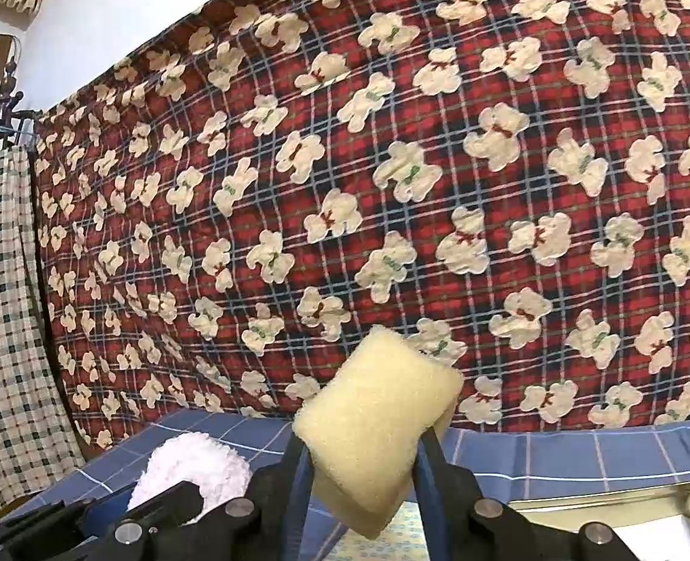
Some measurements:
distance from camera to the point at (340, 529) (m): 0.299
lens-to-point at (515, 296) distance (m): 0.393
camera range to the point at (514, 464) (m): 0.350
the point at (112, 510) or the point at (83, 241) in front: point at (112, 510)
the point at (387, 470) compared to the point at (241, 170), nearer: point at (387, 470)
line length the point at (514, 464) to the point at (387, 470) (m): 0.338
the point at (340, 529)–the point at (515, 296) distance (m): 0.311
